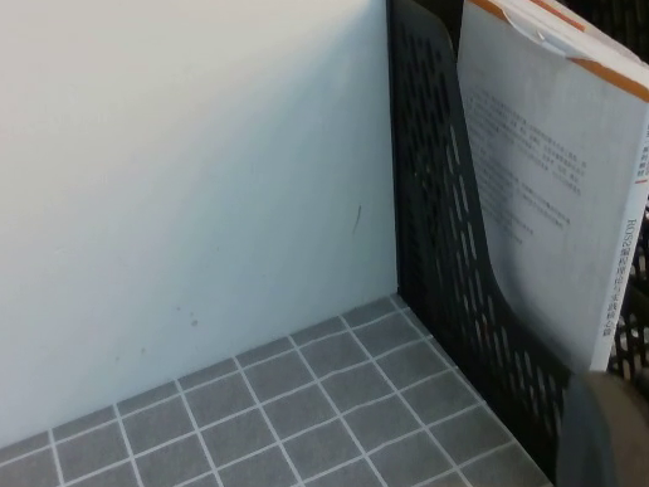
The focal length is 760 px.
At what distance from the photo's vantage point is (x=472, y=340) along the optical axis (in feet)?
1.90

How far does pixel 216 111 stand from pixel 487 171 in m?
0.19

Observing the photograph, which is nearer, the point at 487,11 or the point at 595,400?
the point at 595,400

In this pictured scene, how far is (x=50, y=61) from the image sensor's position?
0.46 m

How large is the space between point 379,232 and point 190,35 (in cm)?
24.7

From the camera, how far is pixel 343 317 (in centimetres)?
67.8

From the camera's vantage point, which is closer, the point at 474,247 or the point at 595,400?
the point at 595,400

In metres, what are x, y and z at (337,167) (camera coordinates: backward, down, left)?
(-0.600, -0.060, -0.010)

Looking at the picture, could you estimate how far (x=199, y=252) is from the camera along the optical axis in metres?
0.58

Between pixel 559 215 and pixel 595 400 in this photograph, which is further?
pixel 559 215

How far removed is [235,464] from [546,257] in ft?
0.87

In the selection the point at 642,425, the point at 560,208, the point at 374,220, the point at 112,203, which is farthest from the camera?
the point at 374,220

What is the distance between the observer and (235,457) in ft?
1.83

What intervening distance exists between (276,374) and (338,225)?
0.13 metres

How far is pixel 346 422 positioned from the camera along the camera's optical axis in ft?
1.90

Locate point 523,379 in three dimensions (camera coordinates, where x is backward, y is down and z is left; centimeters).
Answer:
(-51.7, 9.2, -13.5)

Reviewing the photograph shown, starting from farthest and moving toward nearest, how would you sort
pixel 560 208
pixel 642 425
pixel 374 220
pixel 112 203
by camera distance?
pixel 374 220 → pixel 112 203 → pixel 560 208 → pixel 642 425

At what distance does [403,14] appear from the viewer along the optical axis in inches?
20.89

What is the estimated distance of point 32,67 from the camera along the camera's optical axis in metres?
0.45

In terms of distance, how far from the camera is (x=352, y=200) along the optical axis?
2.049 feet

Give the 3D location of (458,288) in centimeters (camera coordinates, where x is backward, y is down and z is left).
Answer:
(-57.4, 3.4, -10.1)

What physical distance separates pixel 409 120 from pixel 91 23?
236 mm

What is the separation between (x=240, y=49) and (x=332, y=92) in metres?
0.08
